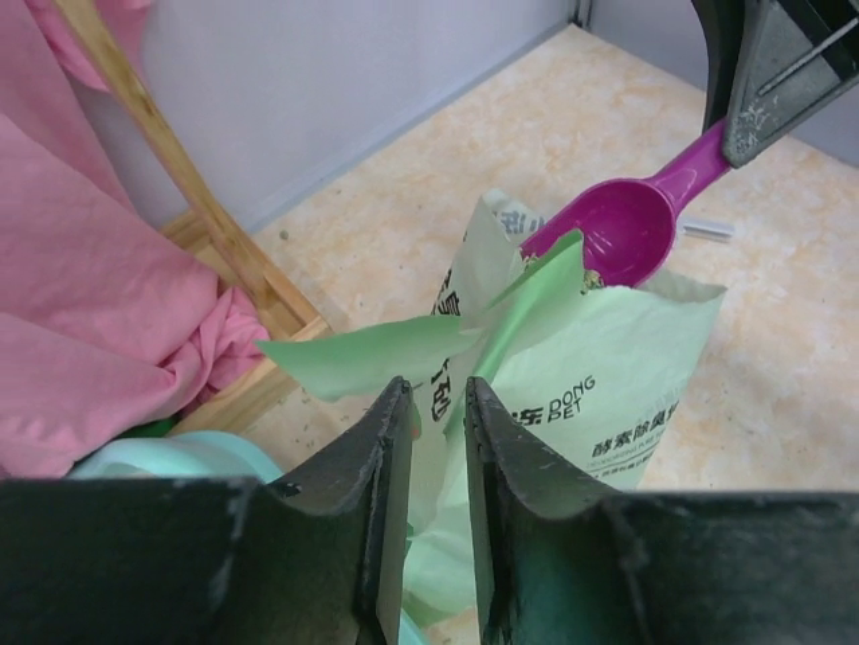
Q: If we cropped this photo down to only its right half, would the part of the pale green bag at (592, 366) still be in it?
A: yes
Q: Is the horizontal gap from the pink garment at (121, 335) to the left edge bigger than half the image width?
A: no
